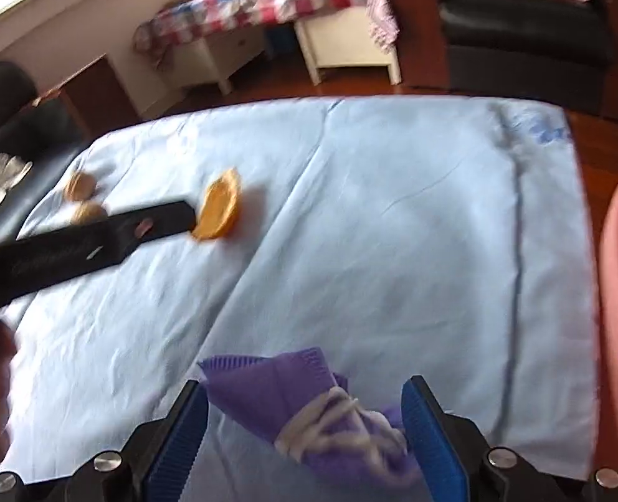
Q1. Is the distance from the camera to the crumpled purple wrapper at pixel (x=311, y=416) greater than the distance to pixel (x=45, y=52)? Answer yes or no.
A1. no

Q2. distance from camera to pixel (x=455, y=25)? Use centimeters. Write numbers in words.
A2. ninety-nine centimetres

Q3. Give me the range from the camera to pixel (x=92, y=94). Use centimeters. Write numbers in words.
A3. ninety centimetres

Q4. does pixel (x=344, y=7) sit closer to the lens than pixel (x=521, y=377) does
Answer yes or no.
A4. no

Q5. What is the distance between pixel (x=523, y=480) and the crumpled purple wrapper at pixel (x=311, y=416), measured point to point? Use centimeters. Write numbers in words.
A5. seven centimetres

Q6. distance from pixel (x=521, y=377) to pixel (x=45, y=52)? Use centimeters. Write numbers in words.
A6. one hundred ninety-four centimetres

